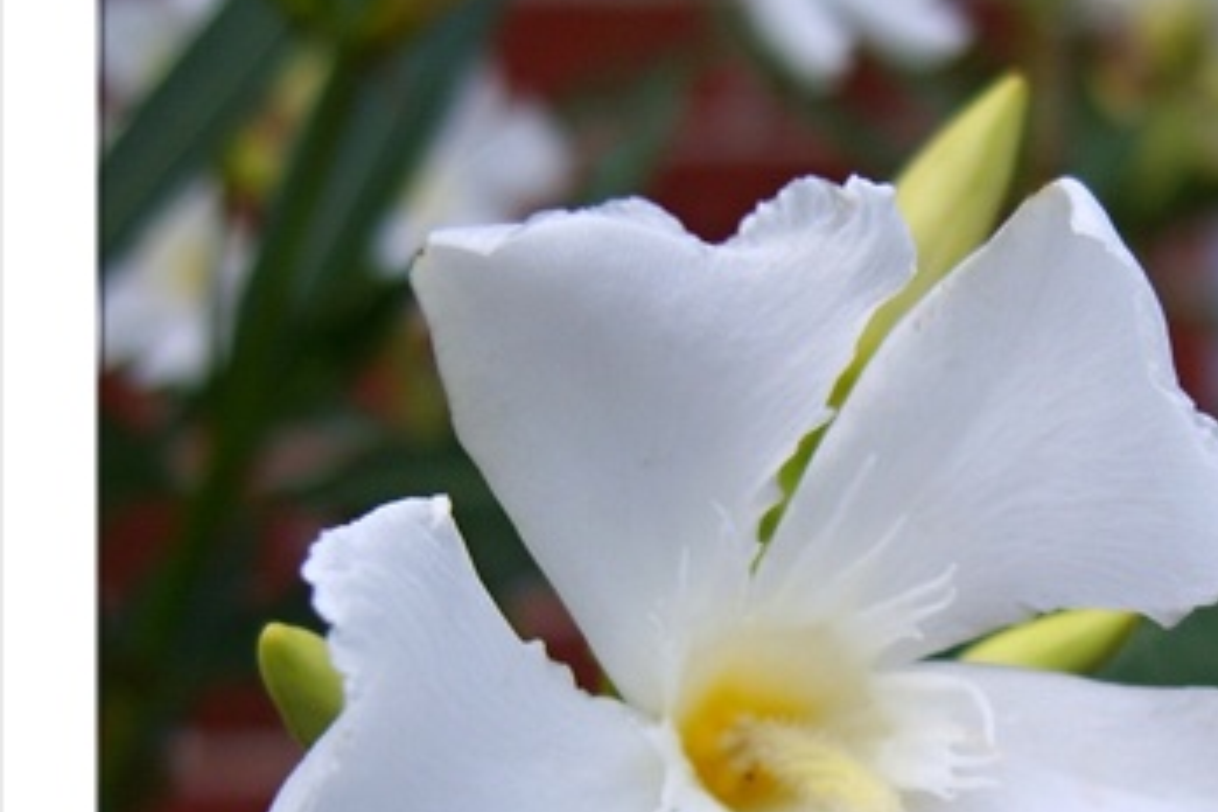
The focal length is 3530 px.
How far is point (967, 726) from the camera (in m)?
0.158
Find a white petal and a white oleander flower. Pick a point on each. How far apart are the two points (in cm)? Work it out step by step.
White petal: pixel (652, 390), depth ≈ 15.2 cm
White oleander flower: pixel (799, 673), depth ≈ 16.1 cm
Difference in the image plane ≈ 1.4 cm
Depth difference = 16.1 − 15.2 = 0.9 cm
Distance = √(difference in the image plane² + depth difference²) = √(1.4² + 0.9²) = 1.7 cm
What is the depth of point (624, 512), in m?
0.154
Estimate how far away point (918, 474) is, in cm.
15.7
